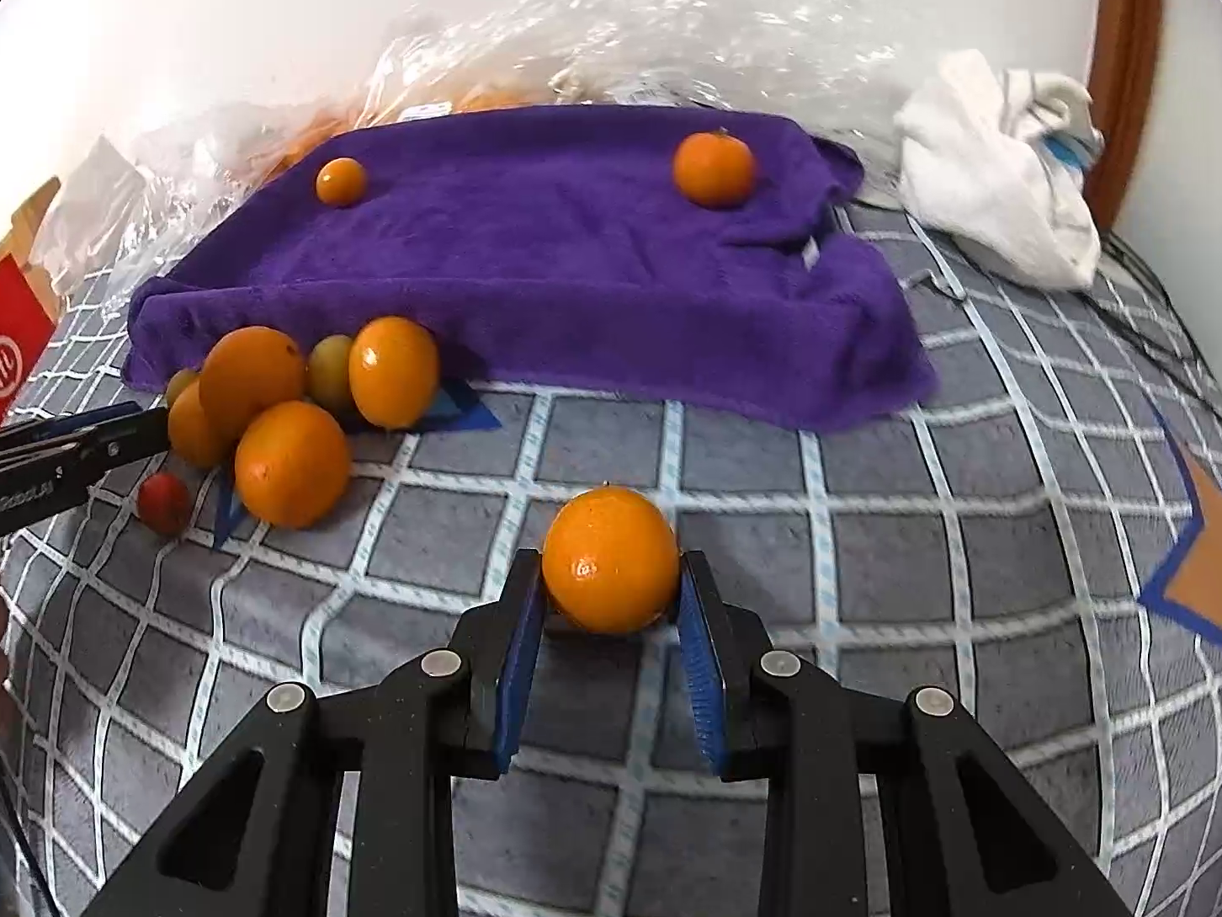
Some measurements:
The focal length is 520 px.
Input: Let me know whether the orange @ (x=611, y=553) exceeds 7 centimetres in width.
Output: No.
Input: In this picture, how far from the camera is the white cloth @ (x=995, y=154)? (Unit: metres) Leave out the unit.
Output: 0.178
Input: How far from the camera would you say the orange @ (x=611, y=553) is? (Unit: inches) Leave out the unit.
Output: 4.1
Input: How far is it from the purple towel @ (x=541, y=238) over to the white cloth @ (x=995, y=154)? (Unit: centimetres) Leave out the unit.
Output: 23.7
